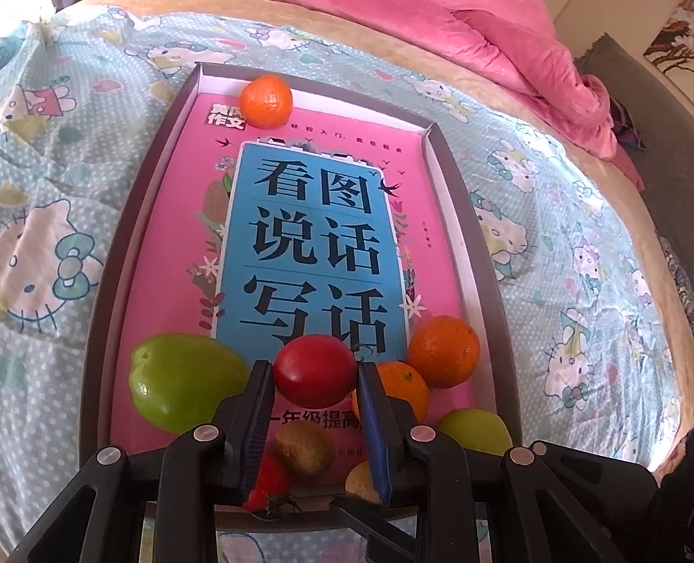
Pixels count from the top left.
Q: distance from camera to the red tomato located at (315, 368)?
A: about 10.9 centimeters
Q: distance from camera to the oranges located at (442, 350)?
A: about 16.5 centimeters
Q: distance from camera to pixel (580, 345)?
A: about 28.8 centimeters
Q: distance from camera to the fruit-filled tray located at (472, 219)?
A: about 23.7 centimeters
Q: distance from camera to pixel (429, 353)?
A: about 16.6 centimeters
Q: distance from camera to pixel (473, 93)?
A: about 49.3 centimeters
